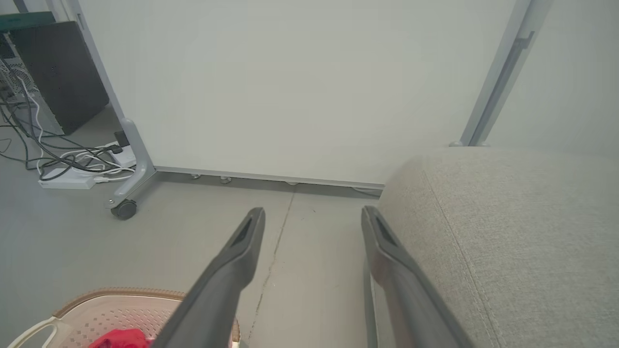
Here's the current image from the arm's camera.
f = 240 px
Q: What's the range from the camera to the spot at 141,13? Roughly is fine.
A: 52 centimetres.
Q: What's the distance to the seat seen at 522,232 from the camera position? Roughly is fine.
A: 22 centimetres.
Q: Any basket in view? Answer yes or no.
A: Yes.
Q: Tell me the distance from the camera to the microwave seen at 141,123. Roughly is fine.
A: Not in view.
